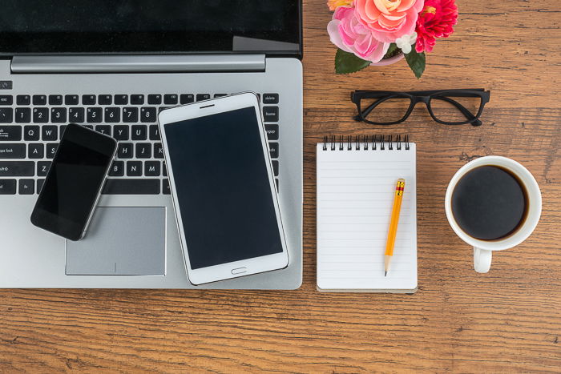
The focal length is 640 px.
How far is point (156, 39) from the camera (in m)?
0.689
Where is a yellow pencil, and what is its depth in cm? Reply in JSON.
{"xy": [393, 224], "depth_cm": 68.2}
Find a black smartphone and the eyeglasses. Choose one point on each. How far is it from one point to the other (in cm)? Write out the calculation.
Black smartphone: at (74, 182), depth ≈ 68.1 cm
Eyeglasses: at (433, 101), depth ≈ 70.4 cm
Offset in the image plane ≈ 39.8 cm
Depth offset = 70.4 − 68.1 = 2.3 cm
Total distance = √(offset in the image plane² + depth offset²) = √(39.8² + 2.3²) = 39.9 cm
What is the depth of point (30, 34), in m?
0.694
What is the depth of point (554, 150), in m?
0.699
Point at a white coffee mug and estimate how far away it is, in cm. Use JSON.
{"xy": [511, 239], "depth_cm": 63.6}
